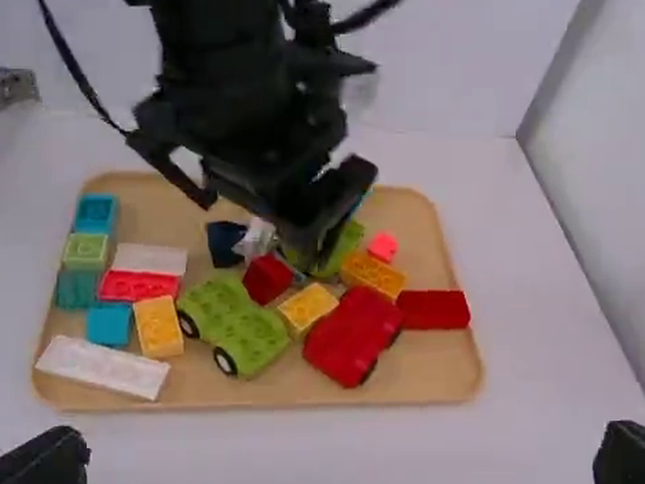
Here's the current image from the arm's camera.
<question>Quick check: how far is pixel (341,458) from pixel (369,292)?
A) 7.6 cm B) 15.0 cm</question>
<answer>B</answer>
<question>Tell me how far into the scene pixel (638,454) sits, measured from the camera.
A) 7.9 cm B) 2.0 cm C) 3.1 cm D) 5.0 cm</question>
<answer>A</answer>
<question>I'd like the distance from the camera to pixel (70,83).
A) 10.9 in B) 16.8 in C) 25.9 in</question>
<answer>C</answer>
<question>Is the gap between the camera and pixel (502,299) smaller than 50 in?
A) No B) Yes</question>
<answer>B</answer>
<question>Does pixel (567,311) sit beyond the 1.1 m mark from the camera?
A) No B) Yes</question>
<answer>A</answer>
